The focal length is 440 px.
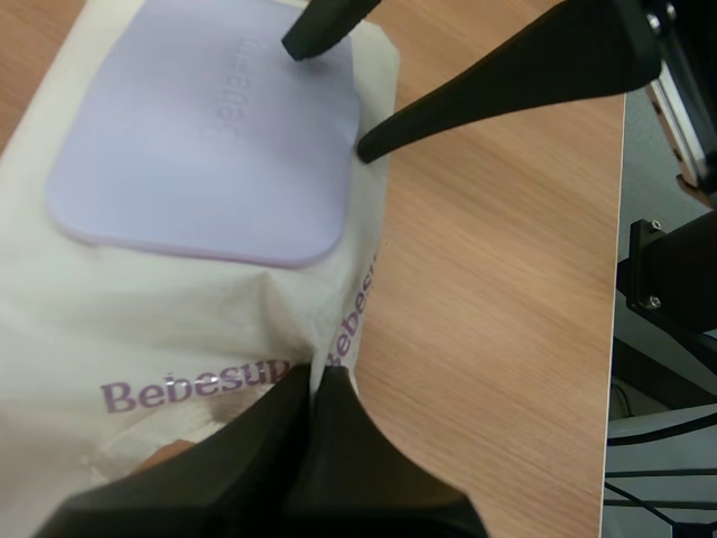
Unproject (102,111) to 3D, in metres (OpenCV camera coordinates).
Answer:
(-0.071, -0.042, 0.116)

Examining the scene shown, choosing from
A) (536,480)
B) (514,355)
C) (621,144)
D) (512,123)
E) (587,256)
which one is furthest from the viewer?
(621,144)

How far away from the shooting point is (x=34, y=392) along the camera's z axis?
0.10 metres

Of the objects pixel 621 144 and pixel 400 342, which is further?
pixel 621 144

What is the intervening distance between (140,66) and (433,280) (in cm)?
15.8

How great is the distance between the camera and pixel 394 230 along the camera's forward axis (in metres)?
0.23

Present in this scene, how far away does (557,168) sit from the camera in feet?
1.02

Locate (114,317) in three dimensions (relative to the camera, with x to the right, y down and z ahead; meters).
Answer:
(-0.060, 0.012, 0.103)

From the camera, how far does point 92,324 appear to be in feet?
0.34

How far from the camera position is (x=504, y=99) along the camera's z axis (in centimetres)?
11.4

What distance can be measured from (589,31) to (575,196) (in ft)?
0.76

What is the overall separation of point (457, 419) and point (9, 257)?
0.17 meters

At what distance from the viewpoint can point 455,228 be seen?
250 mm

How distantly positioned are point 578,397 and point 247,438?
0.21 m

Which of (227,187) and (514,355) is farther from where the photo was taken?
(514,355)

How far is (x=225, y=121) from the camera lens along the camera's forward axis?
123 millimetres

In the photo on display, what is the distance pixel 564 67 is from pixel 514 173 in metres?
0.20

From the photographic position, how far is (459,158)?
0.28 m

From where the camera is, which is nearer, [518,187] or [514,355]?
[514,355]

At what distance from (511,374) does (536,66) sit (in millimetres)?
159

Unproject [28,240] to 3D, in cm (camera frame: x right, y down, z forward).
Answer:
(-8.1, -0.7, 10.3)

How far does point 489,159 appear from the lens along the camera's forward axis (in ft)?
0.94

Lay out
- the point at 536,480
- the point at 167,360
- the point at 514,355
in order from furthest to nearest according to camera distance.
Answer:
the point at 514,355
the point at 536,480
the point at 167,360
